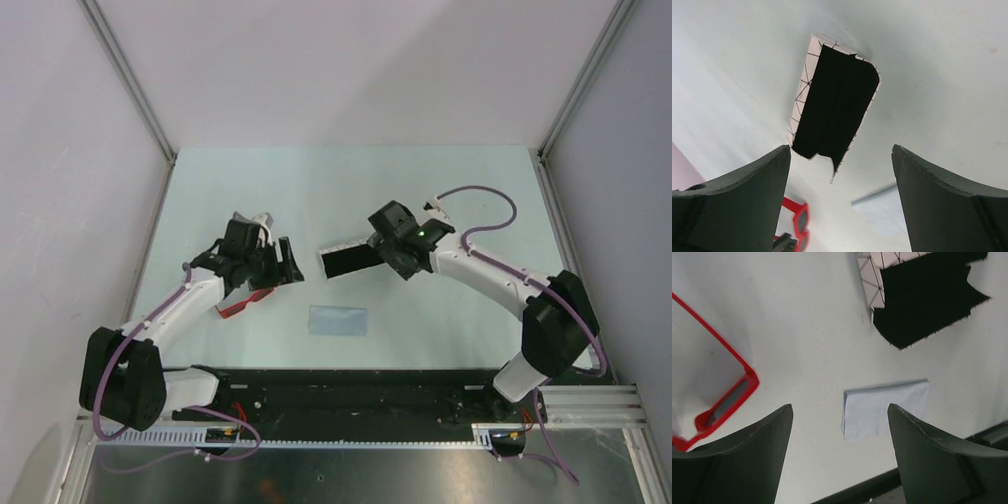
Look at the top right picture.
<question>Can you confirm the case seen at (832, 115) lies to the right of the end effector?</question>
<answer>no</answer>
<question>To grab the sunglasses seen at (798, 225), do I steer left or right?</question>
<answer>left</answer>
